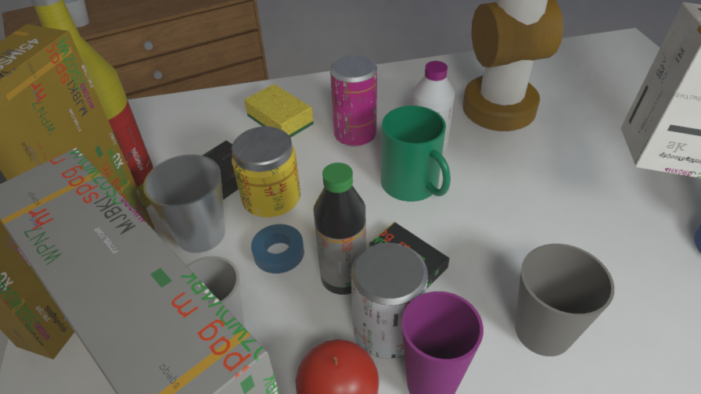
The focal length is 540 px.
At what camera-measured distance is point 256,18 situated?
5.940 feet

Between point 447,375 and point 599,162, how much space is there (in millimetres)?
466

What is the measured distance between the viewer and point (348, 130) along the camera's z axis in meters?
0.789

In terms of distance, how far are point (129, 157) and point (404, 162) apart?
34.8cm

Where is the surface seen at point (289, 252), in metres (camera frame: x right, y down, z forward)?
(-0.073, 0.068, 0.649)

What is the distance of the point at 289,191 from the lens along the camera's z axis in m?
0.693

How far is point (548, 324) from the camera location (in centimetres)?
51.4

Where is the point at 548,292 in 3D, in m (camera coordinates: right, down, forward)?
(0.217, 0.105, 0.588)

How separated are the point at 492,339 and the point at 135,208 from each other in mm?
448

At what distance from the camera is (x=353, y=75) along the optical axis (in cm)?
73.2

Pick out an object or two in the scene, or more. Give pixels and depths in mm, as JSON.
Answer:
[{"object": "sponge", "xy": [279, 110], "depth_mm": 828}, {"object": "mug", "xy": [413, 161], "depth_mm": 679}, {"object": "jar", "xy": [266, 171], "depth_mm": 658}, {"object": "can", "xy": [384, 295], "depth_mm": 495}]

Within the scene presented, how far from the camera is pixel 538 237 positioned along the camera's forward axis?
2.237ft

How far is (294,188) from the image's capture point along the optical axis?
70.3cm

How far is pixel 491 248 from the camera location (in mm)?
670

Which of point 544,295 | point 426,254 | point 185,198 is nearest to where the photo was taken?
point 544,295

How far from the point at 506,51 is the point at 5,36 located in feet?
5.067

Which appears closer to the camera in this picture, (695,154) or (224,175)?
(695,154)

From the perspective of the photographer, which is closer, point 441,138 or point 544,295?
point 544,295
